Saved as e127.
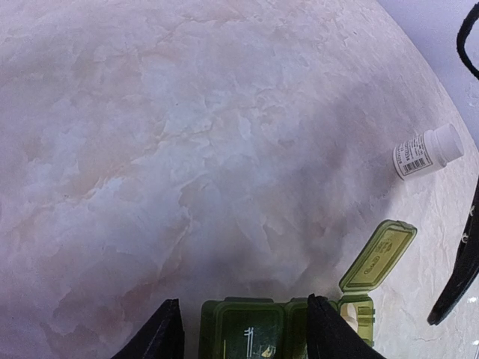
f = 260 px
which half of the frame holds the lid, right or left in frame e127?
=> right
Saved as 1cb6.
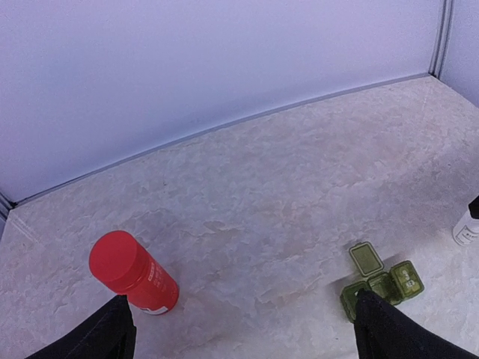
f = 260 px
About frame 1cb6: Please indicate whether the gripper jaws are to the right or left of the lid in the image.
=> left
